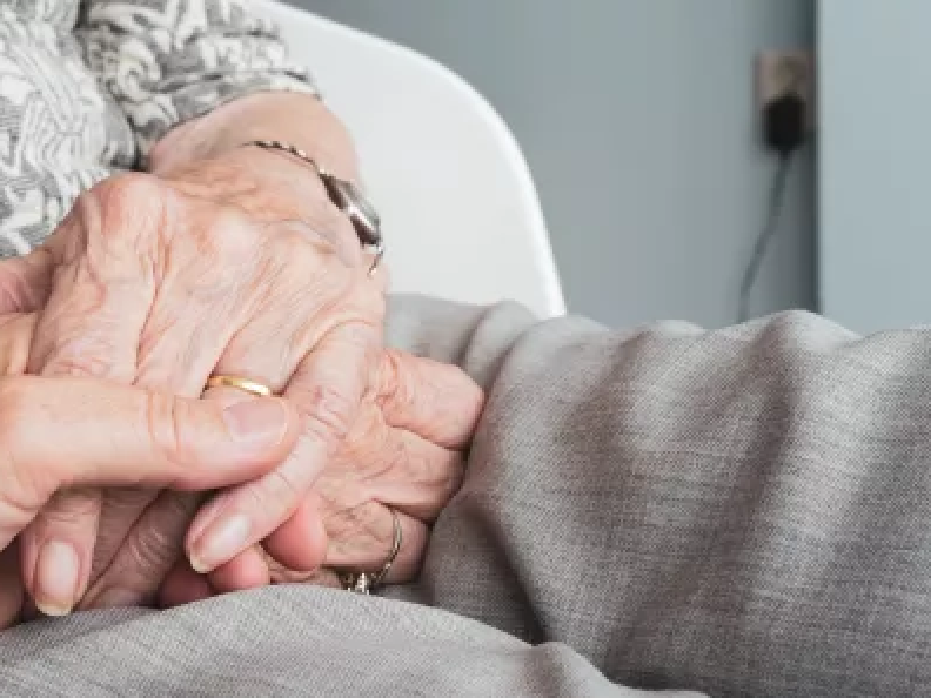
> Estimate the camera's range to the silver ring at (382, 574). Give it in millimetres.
Approx. 657 mm.
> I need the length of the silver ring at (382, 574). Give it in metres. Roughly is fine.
Approx. 0.02 m.
